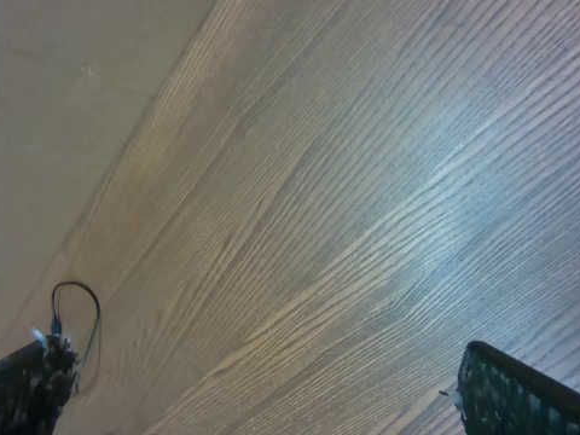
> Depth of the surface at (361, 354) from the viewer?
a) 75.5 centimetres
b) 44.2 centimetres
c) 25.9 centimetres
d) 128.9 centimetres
b
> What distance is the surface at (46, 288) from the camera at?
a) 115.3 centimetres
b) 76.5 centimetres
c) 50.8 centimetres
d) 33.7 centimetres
b
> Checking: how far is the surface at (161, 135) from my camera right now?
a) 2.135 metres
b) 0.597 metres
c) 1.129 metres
b
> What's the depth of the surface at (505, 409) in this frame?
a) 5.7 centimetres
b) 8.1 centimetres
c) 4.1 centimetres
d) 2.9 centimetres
b
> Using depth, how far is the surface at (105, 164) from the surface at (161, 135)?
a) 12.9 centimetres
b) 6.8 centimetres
a
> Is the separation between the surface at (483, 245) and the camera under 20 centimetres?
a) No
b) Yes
a
